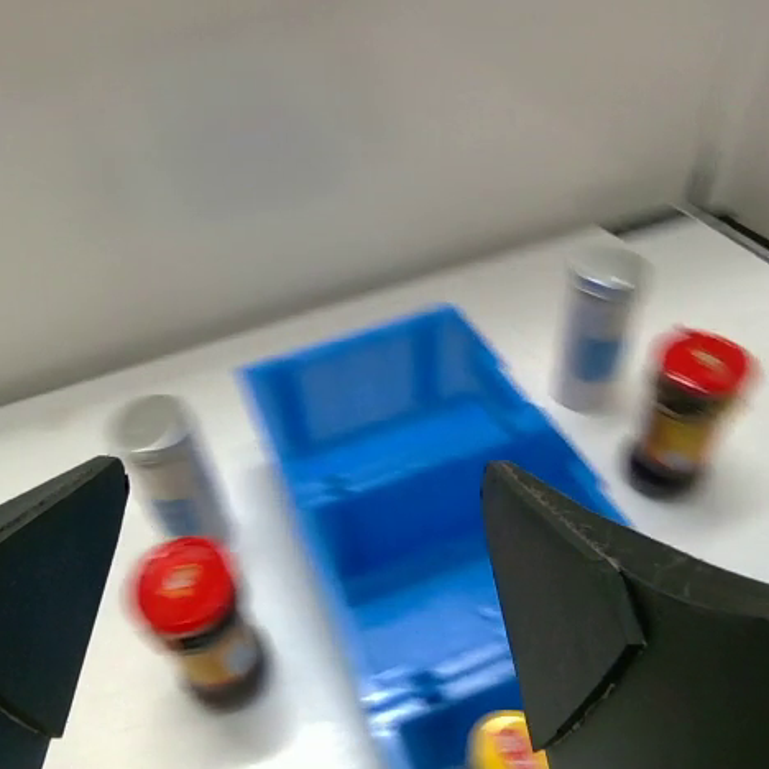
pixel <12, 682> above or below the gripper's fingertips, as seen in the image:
below
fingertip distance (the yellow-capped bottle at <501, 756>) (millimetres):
180
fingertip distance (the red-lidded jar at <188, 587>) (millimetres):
270
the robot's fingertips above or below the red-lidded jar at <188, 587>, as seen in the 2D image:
above
